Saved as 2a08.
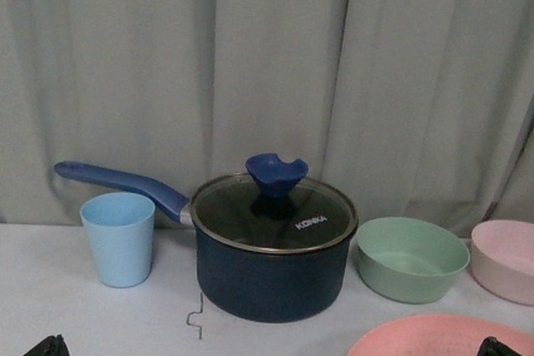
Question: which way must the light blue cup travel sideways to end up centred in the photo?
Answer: Right

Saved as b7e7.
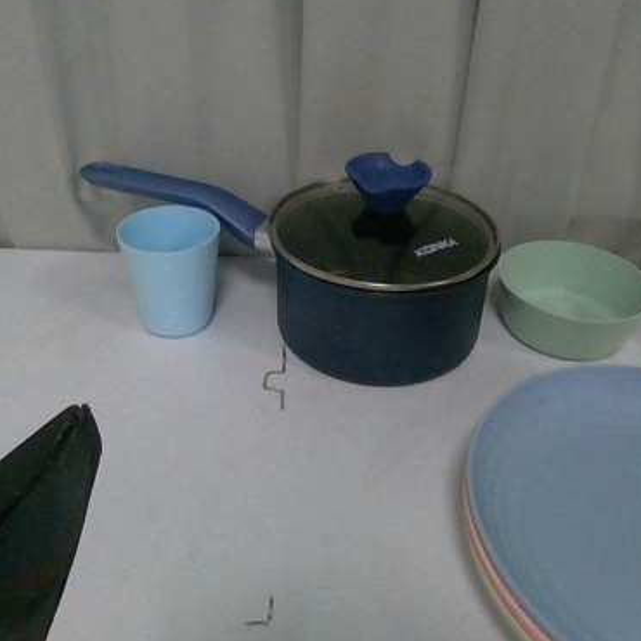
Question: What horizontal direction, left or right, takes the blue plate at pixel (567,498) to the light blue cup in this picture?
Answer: Left

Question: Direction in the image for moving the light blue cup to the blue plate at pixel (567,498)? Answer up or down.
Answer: Down

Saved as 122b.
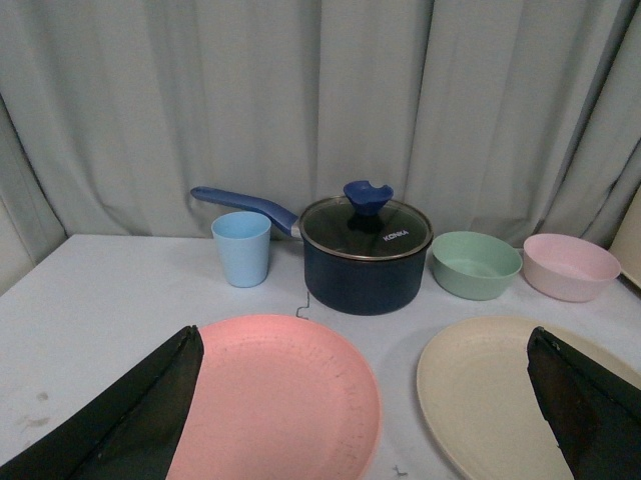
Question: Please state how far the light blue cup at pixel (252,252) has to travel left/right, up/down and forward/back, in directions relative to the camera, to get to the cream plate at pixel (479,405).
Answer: 23.7 centimetres right; 14.4 centimetres down; 12.9 centimetres back

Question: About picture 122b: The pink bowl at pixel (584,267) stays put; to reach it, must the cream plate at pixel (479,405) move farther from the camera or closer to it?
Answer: Farther

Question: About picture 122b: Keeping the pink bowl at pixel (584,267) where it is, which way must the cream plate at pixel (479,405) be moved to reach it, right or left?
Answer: Right

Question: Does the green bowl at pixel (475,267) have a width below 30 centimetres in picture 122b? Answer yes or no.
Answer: Yes

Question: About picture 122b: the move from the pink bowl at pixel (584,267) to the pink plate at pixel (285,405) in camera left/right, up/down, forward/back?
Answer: 41.9 centimetres left; 12.0 centimetres down; 20.2 centimetres back

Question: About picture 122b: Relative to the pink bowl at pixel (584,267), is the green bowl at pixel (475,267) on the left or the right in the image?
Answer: Left

